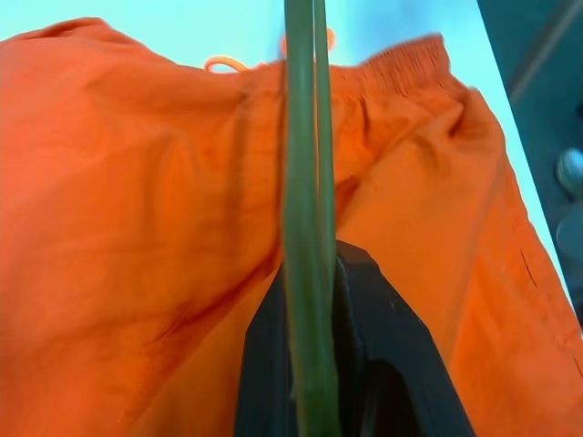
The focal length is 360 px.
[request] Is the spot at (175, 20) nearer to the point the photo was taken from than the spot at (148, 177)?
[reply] Nope.
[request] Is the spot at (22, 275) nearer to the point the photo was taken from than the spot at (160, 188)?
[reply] Yep.
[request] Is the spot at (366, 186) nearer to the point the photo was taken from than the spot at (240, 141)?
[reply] Yep.
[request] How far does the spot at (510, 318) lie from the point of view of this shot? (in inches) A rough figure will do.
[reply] 5 inches.
